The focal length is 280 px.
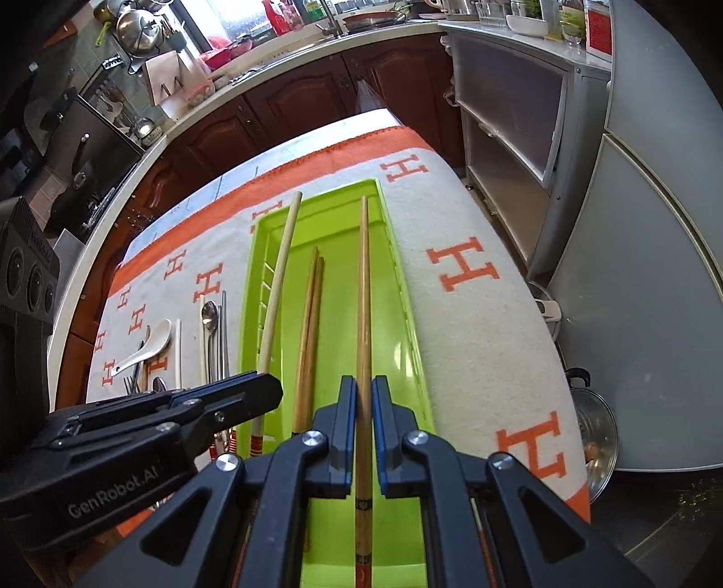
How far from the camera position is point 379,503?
0.145m

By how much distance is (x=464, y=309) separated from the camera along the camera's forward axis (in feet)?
0.630

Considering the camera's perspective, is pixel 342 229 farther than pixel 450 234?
Yes

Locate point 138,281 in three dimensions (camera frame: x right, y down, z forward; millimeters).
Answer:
(-409, -55, 378)

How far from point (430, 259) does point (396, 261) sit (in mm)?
63

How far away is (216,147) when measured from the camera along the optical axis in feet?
2.716

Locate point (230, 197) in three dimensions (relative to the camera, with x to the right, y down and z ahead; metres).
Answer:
(-0.211, -0.180, 0.376)

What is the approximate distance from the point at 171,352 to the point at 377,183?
288 millimetres

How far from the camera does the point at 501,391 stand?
0.158m

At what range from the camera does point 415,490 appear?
0.206ft

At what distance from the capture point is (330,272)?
24.2cm

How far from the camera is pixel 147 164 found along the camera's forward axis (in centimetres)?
61.4

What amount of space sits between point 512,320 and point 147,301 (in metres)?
0.469

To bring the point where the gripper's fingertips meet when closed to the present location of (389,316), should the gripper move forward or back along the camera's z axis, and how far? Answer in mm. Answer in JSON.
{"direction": "forward", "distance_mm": 76}

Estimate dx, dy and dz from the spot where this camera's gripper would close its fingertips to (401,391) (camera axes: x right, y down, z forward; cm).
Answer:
(2.5, 1.7, 4.9)

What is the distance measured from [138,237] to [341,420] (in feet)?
2.361

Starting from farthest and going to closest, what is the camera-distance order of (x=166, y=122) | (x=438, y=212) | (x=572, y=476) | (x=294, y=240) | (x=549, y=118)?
(x=166, y=122) → (x=549, y=118) → (x=294, y=240) → (x=438, y=212) → (x=572, y=476)

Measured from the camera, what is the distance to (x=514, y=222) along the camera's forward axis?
30.38 inches

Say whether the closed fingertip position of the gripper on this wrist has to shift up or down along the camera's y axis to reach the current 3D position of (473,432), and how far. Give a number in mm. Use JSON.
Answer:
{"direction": "down", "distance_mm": 40}

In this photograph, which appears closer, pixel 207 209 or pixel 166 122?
pixel 207 209

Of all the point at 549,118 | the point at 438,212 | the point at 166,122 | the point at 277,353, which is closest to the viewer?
the point at 277,353

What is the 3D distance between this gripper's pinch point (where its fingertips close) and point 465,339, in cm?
8.9

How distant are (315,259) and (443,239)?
11.5cm

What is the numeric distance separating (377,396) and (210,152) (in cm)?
116.1

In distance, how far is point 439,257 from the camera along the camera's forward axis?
218 millimetres

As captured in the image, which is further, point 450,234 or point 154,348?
point 154,348

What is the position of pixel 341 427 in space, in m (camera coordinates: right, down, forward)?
(-0.007, 0.037, 0.082)
